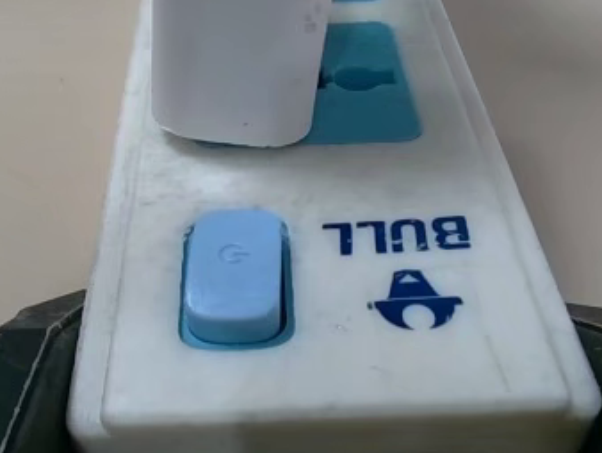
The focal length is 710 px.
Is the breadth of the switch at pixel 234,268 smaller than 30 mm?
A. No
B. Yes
B
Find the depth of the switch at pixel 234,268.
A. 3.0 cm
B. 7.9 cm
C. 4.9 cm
B
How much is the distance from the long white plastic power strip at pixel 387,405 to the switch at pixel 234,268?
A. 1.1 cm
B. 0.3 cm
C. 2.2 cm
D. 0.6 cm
C
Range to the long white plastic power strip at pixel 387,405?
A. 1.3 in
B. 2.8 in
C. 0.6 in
B
